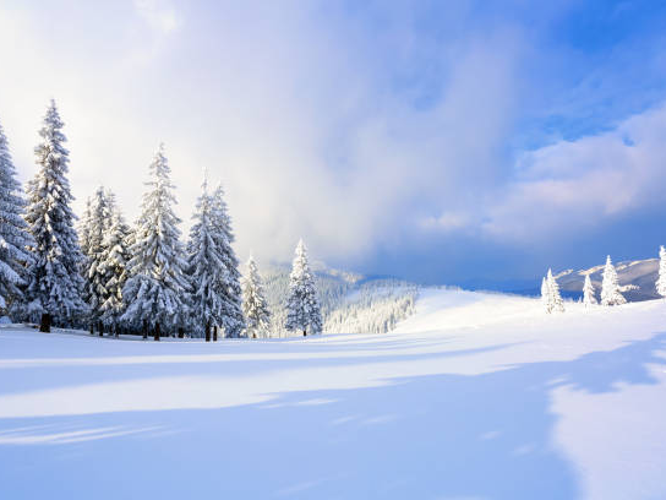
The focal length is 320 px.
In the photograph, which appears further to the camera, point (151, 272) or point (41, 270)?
point (151, 272)

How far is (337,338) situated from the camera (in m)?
30.8

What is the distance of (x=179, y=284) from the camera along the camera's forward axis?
94.1ft

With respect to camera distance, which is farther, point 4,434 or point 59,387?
point 59,387

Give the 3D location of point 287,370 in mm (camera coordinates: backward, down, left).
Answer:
(-10385, 3922, 1509)

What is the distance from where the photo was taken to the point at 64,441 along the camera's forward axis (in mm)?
4341

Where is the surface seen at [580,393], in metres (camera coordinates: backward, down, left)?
(-7.11, 3.18, -5.47)

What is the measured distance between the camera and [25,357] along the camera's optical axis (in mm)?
10841

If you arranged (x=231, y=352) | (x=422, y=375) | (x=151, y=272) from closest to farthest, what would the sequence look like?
(x=422, y=375), (x=231, y=352), (x=151, y=272)

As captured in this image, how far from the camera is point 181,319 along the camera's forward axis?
3024 centimetres

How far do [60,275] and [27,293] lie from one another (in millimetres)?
2215

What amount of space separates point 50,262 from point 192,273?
11049mm

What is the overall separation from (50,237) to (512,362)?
1174 inches

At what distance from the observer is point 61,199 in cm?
2408

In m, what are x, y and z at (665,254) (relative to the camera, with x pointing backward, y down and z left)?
(-60.61, 0.81, -62.31)

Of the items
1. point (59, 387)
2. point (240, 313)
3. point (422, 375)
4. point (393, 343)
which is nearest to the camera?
point (59, 387)

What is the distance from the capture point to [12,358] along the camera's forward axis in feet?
34.2

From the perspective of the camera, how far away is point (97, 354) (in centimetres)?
1288

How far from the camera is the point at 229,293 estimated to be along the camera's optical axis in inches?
1255

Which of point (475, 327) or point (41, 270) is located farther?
point (475, 327)

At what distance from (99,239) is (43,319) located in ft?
37.2

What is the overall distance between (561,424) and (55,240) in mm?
29872

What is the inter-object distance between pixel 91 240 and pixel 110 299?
7063 mm
